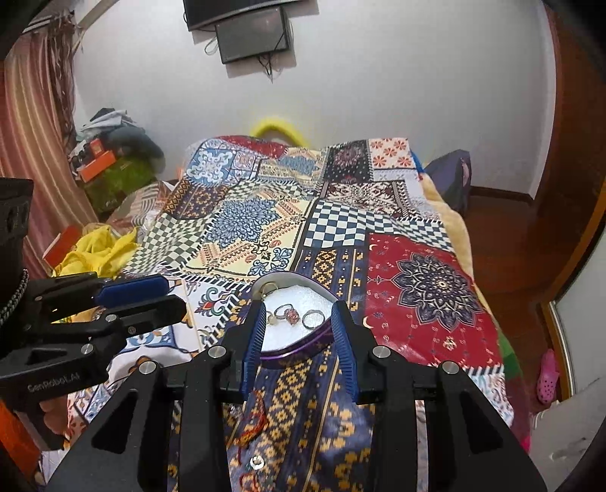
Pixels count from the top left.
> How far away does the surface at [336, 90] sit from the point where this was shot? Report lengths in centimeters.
106.9 centimeters
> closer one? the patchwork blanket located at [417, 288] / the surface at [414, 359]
the surface at [414, 359]
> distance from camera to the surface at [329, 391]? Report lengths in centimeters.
16.6 centimeters
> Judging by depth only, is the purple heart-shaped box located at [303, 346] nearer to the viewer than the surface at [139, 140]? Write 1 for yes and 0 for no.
1
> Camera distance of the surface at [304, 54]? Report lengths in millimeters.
940 millimeters
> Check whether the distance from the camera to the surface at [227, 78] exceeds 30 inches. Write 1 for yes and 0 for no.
1
